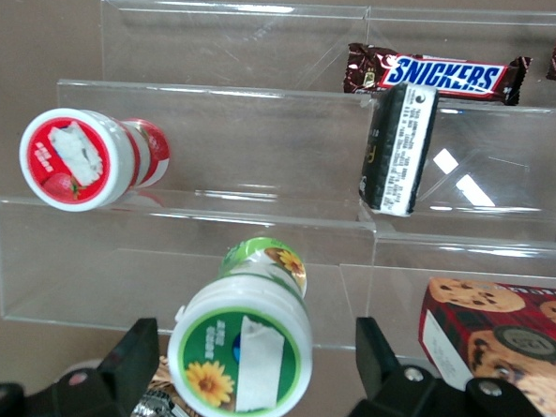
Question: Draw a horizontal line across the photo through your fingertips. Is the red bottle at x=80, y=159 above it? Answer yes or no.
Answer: Yes.

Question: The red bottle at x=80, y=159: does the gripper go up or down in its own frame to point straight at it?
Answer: Up.

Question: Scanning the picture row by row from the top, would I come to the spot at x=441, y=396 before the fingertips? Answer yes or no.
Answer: No.

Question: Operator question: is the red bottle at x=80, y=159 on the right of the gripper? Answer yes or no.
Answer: No.

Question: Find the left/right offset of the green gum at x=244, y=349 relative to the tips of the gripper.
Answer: Left by 0.3 cm.

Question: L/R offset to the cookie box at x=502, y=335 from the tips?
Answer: Right by 10.1 cm.

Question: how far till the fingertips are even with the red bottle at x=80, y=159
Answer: Approx. 4.1 cm.

